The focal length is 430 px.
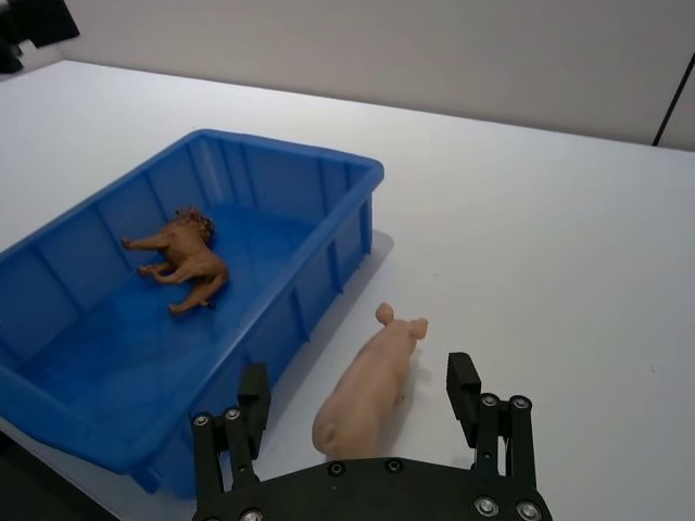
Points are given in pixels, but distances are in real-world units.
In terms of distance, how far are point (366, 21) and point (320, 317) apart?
385 millimetres

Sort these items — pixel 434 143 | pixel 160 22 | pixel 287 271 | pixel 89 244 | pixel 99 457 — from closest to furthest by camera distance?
pixel 99 457 < pixel 287 271 < pixel 89 244 < pixel 434 143 < pixel 160 22

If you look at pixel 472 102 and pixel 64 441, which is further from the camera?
pixel 472 102

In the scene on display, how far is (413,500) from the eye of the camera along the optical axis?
0.335 ft

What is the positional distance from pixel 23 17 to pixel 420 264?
26.5 centimetres

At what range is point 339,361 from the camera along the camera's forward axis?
270 millimetres

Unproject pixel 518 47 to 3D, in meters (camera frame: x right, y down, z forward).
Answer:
(0.181, -0.225, 0.445)

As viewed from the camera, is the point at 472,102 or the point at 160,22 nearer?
the point at 472,102

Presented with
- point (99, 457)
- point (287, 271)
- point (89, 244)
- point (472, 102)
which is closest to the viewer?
point (99, 457)

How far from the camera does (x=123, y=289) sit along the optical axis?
32.5 centimetres

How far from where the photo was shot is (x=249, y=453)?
0.134 meters

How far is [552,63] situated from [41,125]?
2.095 ft

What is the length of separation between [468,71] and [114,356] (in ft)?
1.487

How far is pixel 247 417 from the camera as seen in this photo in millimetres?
150

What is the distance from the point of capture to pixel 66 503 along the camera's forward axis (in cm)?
21.6

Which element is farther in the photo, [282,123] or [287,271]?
[282,123]

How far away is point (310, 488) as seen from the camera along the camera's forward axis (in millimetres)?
107

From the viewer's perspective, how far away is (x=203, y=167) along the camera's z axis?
373 millimetres

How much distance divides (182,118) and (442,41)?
33.8 centimetres

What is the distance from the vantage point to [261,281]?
324 millimetres

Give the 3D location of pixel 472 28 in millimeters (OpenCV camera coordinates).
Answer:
(136, -249, 454)

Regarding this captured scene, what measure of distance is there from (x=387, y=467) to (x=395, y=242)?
0.249 meters

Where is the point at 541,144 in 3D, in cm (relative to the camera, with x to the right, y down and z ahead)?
(20.7, -12.3, 45.0)
